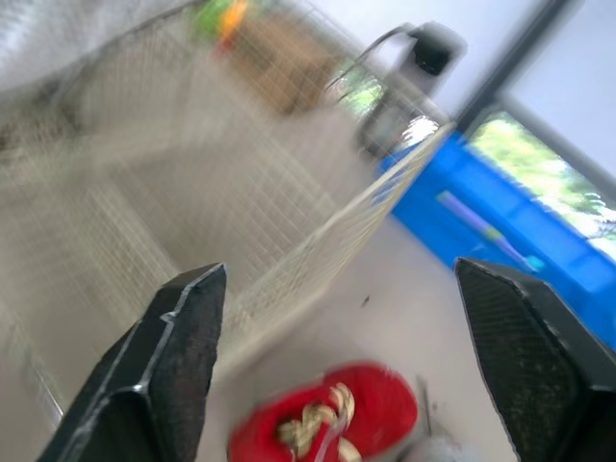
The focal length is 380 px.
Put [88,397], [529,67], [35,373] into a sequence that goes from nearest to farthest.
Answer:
1. [88,397]
2. [35,373]
3. [529,67]

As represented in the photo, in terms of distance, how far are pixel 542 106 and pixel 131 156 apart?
2.107 feet

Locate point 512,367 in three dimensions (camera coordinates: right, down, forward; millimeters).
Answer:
(40, 27, 75)

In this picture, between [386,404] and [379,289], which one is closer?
[386,404]

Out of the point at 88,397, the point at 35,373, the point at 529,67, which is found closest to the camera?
the point at 88,397

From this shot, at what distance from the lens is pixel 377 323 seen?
38.6cm

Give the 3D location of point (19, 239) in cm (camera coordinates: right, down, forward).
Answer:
(-23.7, 0.6, 30.7)

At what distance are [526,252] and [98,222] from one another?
1.599ft

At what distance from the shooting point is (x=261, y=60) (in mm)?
496

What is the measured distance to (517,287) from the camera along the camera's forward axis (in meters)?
0.074

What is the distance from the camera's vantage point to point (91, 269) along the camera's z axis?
12.24 inches

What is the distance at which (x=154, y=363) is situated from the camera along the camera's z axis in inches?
2.40

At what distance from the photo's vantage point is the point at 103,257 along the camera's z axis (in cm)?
32.0

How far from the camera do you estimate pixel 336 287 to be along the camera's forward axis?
0.395m

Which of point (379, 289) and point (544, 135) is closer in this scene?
point (379, 289)

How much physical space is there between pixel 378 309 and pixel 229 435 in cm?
19.3

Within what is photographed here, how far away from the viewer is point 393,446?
0.302 meters

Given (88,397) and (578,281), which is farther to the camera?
(578,281)

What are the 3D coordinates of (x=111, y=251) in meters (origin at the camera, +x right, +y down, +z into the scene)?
(-0.171, 0.017, 0.325)

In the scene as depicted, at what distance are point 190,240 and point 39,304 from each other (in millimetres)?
128

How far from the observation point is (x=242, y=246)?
1.248ft

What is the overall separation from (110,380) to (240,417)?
251 mm
